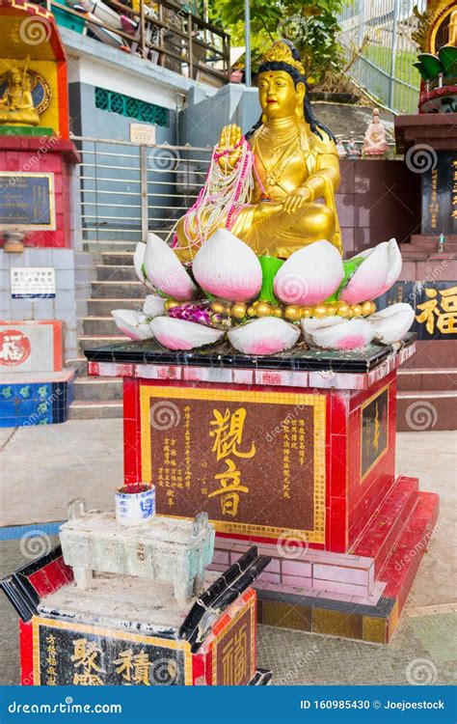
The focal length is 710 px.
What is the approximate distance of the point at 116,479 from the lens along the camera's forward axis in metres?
5.24

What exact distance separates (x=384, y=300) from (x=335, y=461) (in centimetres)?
447

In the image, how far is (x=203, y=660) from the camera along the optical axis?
2064mm

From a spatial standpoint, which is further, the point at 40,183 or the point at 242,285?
the point at 40,183

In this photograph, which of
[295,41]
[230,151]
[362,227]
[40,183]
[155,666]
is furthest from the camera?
[295,41]

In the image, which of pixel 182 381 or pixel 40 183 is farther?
pixel 40 183

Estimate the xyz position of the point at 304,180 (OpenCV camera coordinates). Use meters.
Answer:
(0.42, -1.01, 3.92)

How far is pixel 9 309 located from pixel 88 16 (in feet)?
19.8

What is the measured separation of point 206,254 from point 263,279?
318 millimetres

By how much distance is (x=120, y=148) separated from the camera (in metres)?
11.5

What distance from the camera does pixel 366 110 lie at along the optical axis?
14.6 meters

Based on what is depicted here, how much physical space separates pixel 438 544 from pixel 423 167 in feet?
19.2

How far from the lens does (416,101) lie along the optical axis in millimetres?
16312

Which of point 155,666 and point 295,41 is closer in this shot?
point 155,666

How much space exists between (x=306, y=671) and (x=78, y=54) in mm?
10083

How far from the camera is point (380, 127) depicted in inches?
420

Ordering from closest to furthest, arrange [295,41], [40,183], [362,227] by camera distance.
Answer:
[40,183], [362,227], [295,41]

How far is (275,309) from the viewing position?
128 inches

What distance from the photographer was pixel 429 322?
7121mm

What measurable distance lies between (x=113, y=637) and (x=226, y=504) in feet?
3.86

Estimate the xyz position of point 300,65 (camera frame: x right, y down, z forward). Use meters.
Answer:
(0.40, -1.65, 3.94)

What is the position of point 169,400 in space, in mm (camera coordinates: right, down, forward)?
(-278, 178, 3312)

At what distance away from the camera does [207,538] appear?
232cm
